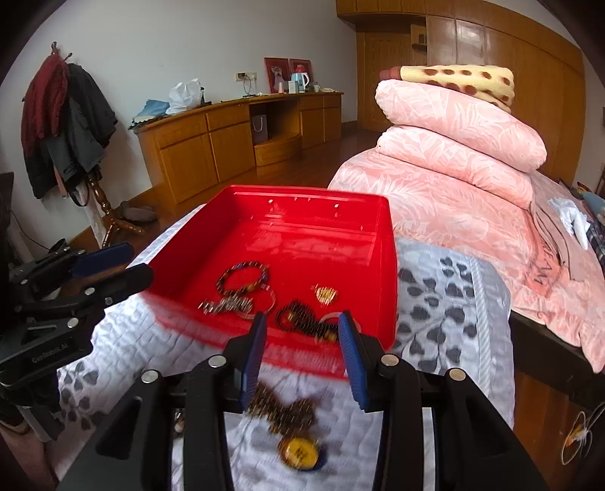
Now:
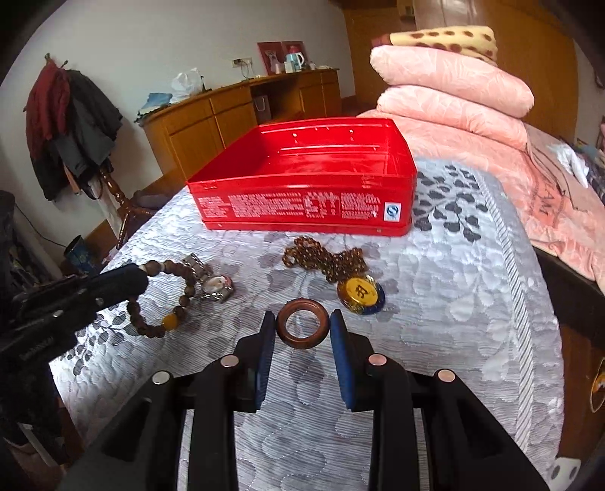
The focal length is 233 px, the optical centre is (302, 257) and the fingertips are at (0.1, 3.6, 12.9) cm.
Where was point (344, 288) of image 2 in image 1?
[285, 448]
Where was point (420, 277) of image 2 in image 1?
[369, 439]
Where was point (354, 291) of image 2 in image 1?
[294, 452]
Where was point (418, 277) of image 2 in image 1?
[366, 439]
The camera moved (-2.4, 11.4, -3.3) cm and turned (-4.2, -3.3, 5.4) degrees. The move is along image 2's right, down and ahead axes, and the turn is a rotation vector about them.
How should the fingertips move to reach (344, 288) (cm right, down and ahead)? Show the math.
In image 1: (285, 448)
Lens distortion: too large to triangulate
Depth by eye ≈ 17.8 cm
Right of the camera = (x − centre x) × depth ÷ focal length = (344 − 302) × 17.8 ÷ 233 = 3.2 cm
Down from the camera = (y − centre y) × depth ÷ focal length = (288 − 257) × 17.8 ÷ 233 = 2.4 cm
From the fingertips = (right, down, depth) − fingertips = (3.2, 2.4, 17.8) − (0.1, 3.6, 12.9) = (3.1, -1.2, 4.9) cm
Is that point where the fingertips would close? no
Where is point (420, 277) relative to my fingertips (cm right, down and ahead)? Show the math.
In image 1: (369, 439)
Lens distortion: too large to triangulate
Depth by eye ≈ 18.1 cm
Right of the camera ≈ 10.1 cm
Down from the camera ≈ 1.7 cm
From the fingertips = (right, down, depth) − fingertips = (10.1, 1.7, 18.1) − (0.1, 3.6, 12.9) = (10.0, -1.9, 5.2) cm
Is that point where the fingertips would close? no
